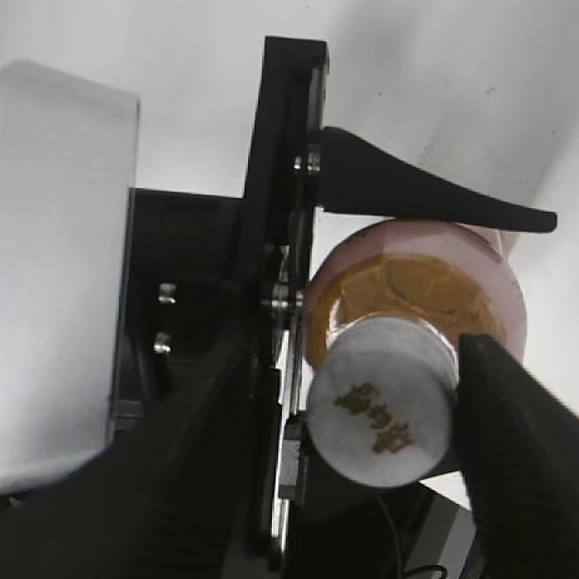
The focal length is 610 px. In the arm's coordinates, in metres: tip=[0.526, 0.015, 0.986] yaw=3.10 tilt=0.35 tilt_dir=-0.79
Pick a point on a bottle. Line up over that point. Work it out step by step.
Bottle: at (409, 285)
Where the gripper would land: (354, 384)
Gap right in the picture ≈ 0.004 m
Gap up in the picture ≈ 0.009 m
Picture right, in the arm's axes = (cos(yaw), sin(yaw)) = (cos(3.10), sin(3.10)) = (-0.999, 0.042)
Picture up, in the arm's axes = (-sin(yaw), cos(yaw)) = (-0.042, -0.999)
Move = gap right × picture right + gap up × picture up = 0.004 × (-0.999, 0.042) + 0.009 × (-0.042, -0.999) = (-0.004, -0.009) m
Target = tip + move = (0.526, 0.015) + (-0.004, -0.009) = (0.522, 0.006) m
Length of the move = √((-0.004)² + (-0.009)²) = 0.010 m
Already lined up (within 0.02 m)? 0.010 < 0.02, so yes
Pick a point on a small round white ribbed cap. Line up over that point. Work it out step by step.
Small round white ribbed cap: at (380, 397)
Where the gripper would land: (354, 384)
Gap right in the picture ≈ 0.006 m
Gap up in the picture ≈ -0.002 m
Picture right, in the arm's axes = (cos(yaw), sin(yaw)) = (cos(3.10), sin(3.10)) = (-0.999, 0.042)
Picture up, in the arm's axes = (-sin(yaw), cos(yaw)) = (-0.042, -0.999)
Move = gap right × picture right + gap up × picture up = 0.006 × (-0.999, 0.042) + (-0.002) × (-0.042, -0.999) = (-0.006, 0.002) m
Target = tip + move = (0.526, 0.015) + (-0.006, 0.002) = (0.520, 0.017) m
Length of the move = √((-0.006)² + 0.002²) = 0.006 m
Already lined up (within 0.02 m)? 0.006 < 0.02, so yes
